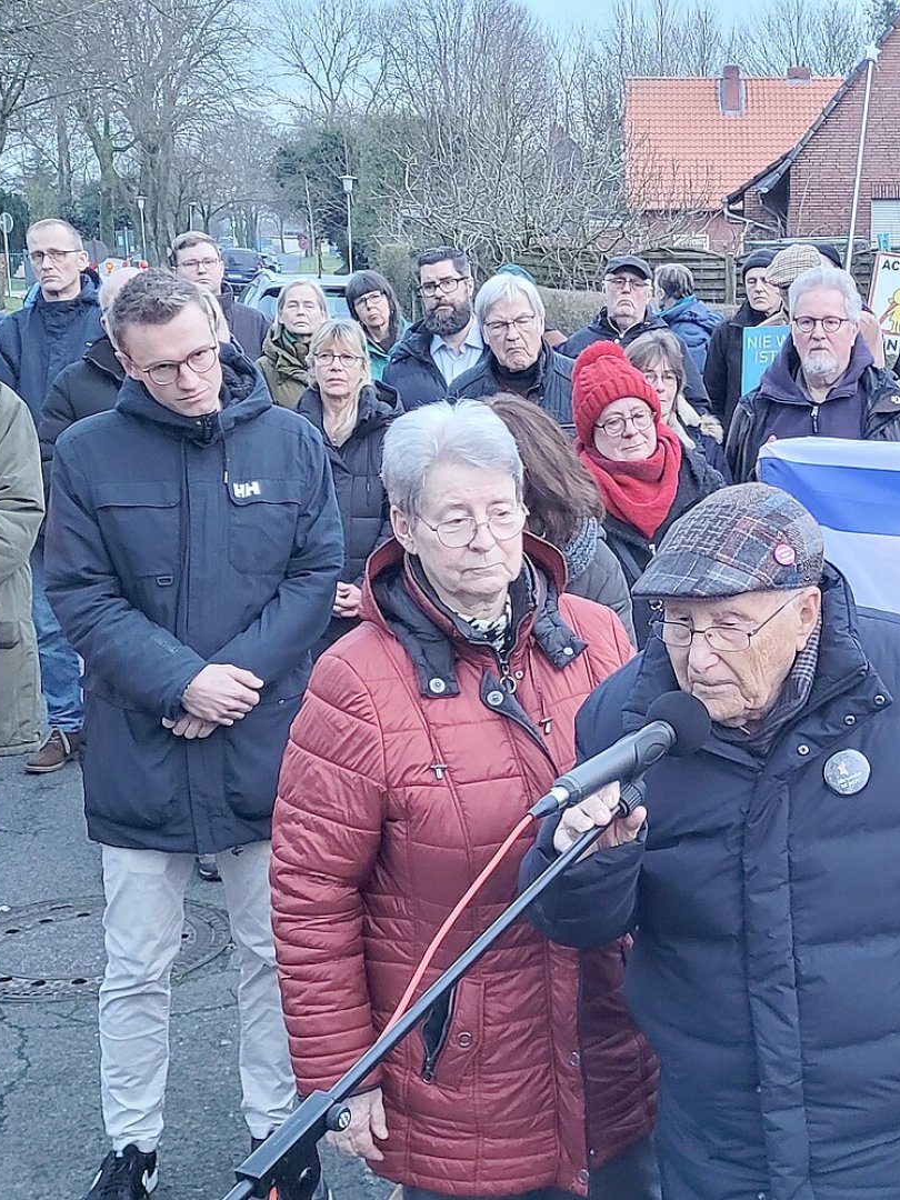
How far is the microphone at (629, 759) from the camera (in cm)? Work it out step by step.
Edges: (538, 818), (693, 696)
Actual span across the line of sight ~ 25.6 cm
Span in the image = sqrt((693 - 538)**2 + (818 - 696)**2) = 197 px
Focal length ~ 1610 px
Distance from the camera = focal length * actual span / span in the image = 1610 * 25.6 / 197 = 209.2 cm
